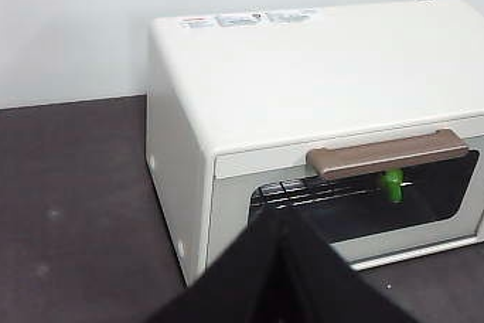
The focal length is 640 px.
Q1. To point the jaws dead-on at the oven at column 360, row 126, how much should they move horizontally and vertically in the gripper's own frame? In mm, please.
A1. Right 64 millimetres; down 129 millimetres

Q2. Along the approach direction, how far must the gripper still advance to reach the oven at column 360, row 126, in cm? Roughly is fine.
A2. 36 centimetres

